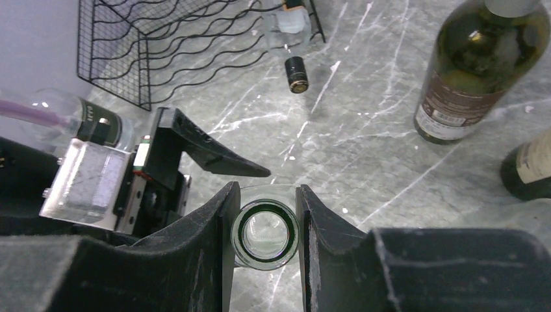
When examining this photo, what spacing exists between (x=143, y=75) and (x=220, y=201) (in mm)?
584

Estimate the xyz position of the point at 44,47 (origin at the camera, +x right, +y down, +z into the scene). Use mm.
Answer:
(-474, -216, 560)

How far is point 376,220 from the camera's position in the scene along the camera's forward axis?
38.0 centimetres

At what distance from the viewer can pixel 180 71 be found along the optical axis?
1.854ft

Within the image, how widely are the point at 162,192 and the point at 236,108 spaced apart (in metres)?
0.281

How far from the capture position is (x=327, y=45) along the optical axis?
1.550 feet

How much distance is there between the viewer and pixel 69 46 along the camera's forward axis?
0.595m

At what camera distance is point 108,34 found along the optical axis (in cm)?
64.3

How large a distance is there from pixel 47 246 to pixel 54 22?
0.728 m

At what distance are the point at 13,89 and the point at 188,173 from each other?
39.7cm

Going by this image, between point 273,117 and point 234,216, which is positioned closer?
point 234,216

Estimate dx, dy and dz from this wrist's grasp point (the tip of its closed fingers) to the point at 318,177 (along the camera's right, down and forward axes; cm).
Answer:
(6.3, 1.5, 27.2)

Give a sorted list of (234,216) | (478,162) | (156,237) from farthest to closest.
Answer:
1. (478,162)
2. (234,216)
3. (156,237)

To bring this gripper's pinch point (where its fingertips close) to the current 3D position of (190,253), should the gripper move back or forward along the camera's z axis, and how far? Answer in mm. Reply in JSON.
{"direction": "back", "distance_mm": 82}

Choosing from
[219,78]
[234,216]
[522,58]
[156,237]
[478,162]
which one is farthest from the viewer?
[219,78]

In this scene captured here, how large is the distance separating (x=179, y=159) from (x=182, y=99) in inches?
12.61

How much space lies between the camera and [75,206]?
6.61 inches

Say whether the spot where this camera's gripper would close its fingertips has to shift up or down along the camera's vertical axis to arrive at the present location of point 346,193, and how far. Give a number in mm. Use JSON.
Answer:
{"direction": "down", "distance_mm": 36}

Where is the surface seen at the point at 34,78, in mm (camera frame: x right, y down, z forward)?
(-502, -154, 568)

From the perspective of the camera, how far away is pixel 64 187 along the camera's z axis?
0.162 m

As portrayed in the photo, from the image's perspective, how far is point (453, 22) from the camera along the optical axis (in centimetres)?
21.9

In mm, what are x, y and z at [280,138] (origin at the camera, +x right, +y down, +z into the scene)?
(0, -26, 457)

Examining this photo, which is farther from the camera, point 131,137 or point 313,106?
point 131,137

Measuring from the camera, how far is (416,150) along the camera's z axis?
38.7cm

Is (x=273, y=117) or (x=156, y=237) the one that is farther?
(x=273, y=117)

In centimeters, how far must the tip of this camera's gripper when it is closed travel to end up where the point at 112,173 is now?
11.2

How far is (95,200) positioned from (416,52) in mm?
443
